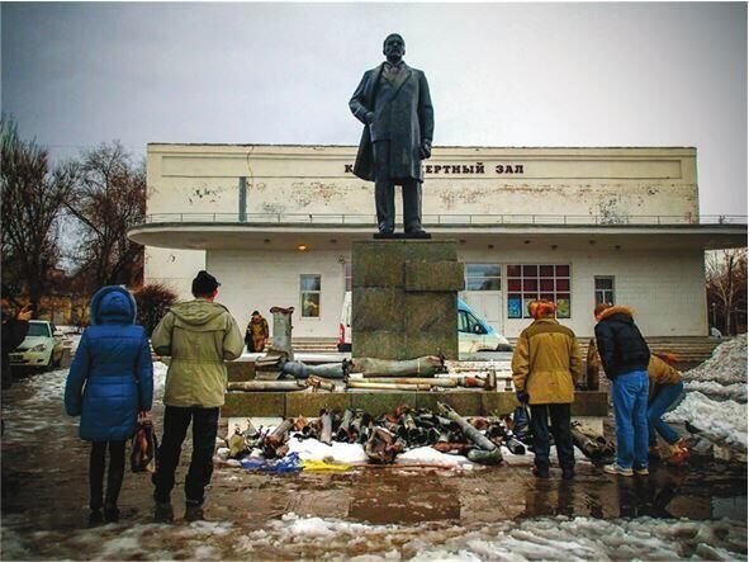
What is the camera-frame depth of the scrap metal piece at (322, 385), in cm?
706.6
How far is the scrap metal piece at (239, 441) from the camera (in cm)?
605.1
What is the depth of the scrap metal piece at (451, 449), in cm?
598.8
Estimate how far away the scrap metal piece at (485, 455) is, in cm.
577.0
